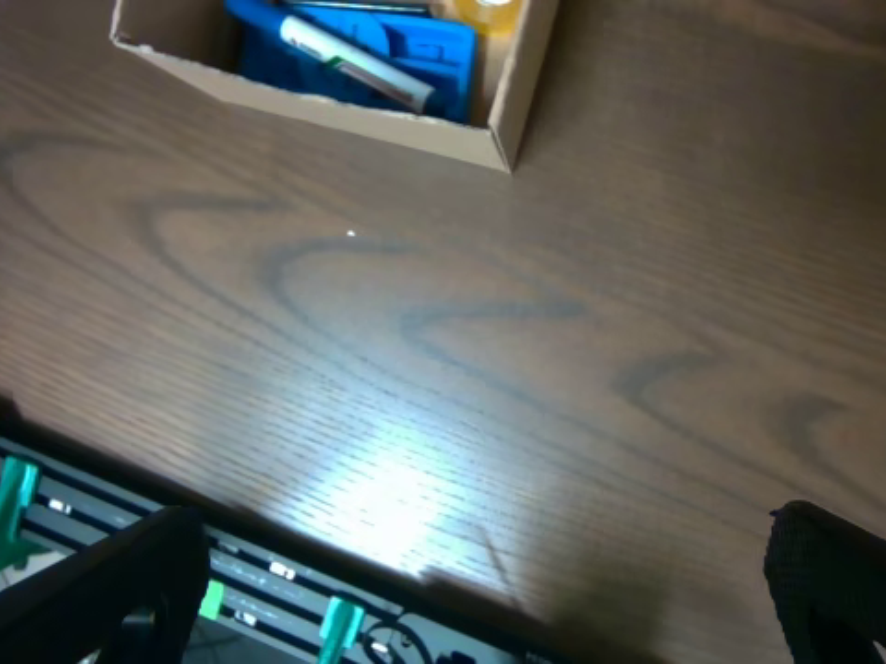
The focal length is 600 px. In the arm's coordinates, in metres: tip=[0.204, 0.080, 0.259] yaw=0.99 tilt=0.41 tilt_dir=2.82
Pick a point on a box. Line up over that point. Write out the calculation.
Box: at (179, 34)
Going straight down, the gripper lands at: (531, 370)
Gap right in the picture ≈ -0.186 m
Gap up in the picture ≈ 0.184 m
Picture right, in the arm's axes = (cos(yaw), sin(yaw)) = (cos(0.99), sin(0.99)) = (0.549, 0.836)
Picture up, in the arm's axes = (-sin(yaw), cos(yaw)) = (-0.836, 0.549)
Move = gap right * picture right + gap up * picture up = -0.186 * (0.549, 0.836) + 0.184 * (-0.836, 0.549) = (-0.256, -0.054) m
Target = tip + move = (0.204, 0.080) + (-0.256, -0.054) = (-0.052, 0.026) m
Distance to move = sqrt((-0.256)^2 + (-0.054)^2) = 0.262 m
Lined up already (within 0.02 m)? 0.262 >= 0.02, so no
